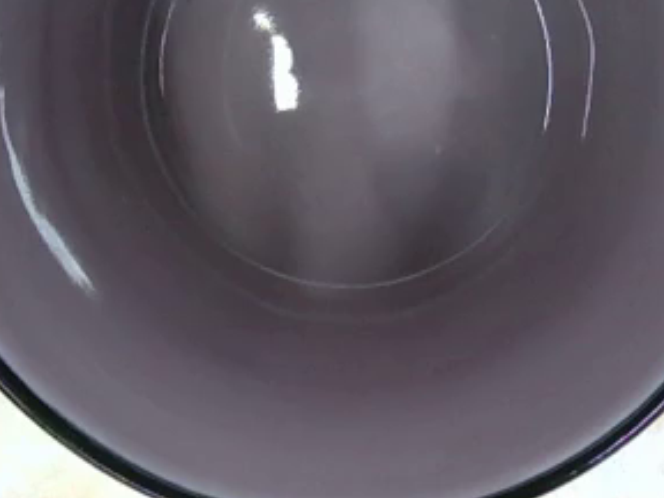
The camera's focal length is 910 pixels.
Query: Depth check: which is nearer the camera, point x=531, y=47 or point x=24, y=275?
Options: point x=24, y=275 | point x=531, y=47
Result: point x=24, y=275
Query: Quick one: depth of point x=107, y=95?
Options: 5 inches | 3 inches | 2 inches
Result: 5 inches
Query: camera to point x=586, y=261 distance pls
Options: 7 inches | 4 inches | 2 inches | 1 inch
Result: 4 inches
